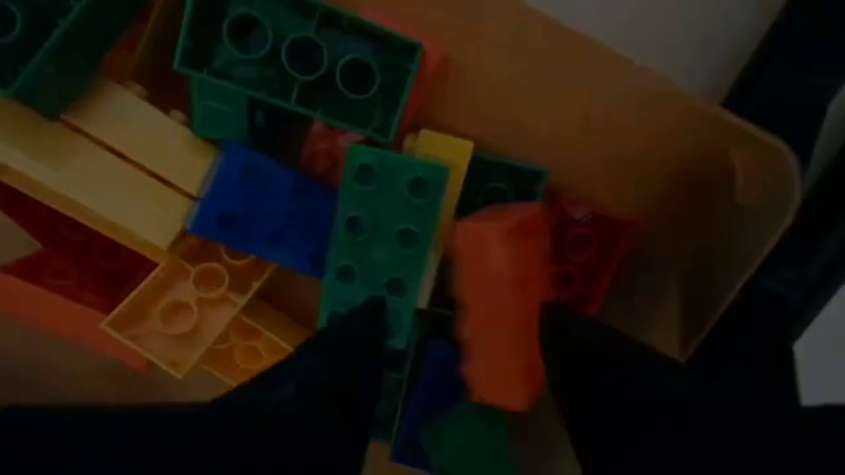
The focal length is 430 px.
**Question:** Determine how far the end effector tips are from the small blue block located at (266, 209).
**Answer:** Distance from the claw tips to the small blue block located at (266, 209) is estimated at 77 millimeters.

